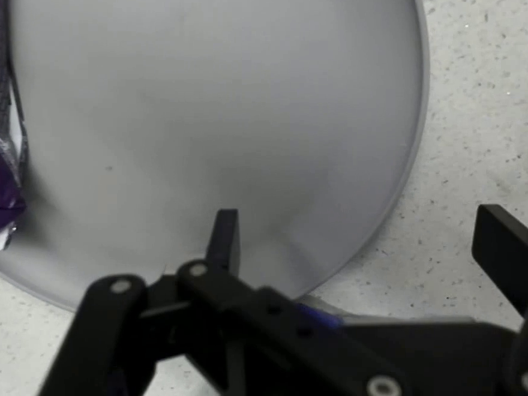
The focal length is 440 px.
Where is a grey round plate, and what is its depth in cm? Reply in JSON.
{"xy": [224, 78], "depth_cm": 20.9}
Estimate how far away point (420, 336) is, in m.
0.090
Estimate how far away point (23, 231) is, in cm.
24.7
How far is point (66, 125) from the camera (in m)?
0.222
